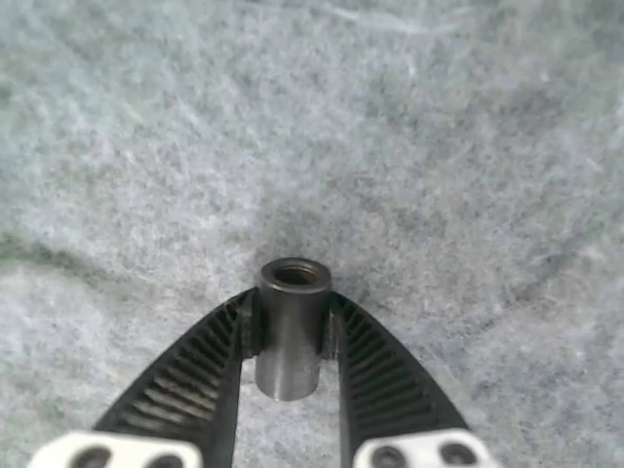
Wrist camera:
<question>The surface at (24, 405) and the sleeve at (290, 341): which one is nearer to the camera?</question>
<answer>The sleeve at (290, 341)</answer>
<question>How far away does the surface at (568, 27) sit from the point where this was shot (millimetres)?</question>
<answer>Approximately 94 mm</answer>
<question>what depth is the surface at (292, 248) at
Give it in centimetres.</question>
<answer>Approximately 11 cm</answer>
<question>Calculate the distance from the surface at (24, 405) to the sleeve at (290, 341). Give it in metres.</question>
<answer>Approximately 0.09 m</answer>
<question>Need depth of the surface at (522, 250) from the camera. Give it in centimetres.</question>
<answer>Approximately 11 cm</answer>
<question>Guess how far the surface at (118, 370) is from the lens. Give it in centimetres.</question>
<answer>Approximately 13 cm</answer>
